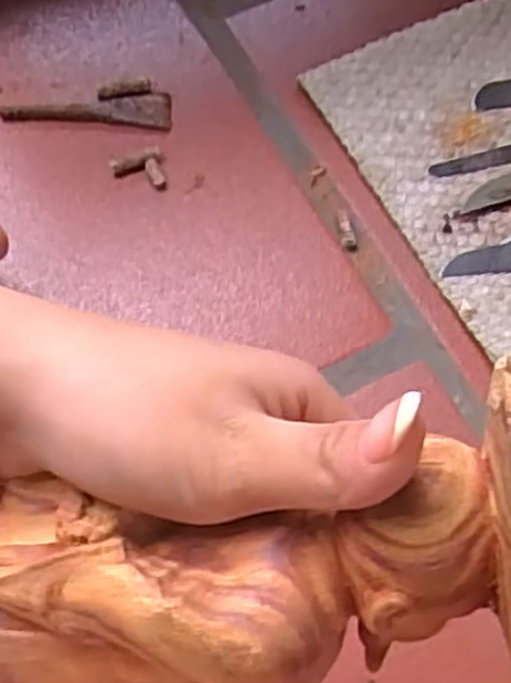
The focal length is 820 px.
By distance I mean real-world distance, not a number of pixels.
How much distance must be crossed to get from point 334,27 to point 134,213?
20.7 cm

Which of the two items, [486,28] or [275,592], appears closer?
[275,592]

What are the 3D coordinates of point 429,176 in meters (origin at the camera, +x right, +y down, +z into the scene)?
(0.103, -0.096, 0.500)

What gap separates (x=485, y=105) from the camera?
0.529 meters

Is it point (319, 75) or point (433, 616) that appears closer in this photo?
point (433, 616)

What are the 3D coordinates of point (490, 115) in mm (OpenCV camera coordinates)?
(145, -136, 525)

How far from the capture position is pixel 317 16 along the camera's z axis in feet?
1.906

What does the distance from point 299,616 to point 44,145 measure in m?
0.387

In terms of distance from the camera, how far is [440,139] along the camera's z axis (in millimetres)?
512

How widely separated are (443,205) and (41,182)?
230 millimetres

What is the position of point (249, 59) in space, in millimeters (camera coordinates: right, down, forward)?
(-3, -176, 552)

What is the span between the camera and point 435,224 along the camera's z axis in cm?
48.1

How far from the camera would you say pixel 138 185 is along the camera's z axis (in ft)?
1.615

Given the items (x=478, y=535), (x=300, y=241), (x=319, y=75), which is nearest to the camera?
(x=478, y=535)

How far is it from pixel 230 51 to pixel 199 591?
44.2 centimetres

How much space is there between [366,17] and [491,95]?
11.1cm

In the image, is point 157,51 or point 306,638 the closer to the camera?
point 306,638

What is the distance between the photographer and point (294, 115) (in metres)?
0.529

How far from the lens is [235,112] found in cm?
52.0

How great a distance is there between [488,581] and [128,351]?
0.098m

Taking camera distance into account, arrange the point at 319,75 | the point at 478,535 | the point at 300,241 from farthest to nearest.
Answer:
the point at 319,75, the point at 300,241, the point at 478,535

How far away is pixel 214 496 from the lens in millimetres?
188

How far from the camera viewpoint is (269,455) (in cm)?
18.3
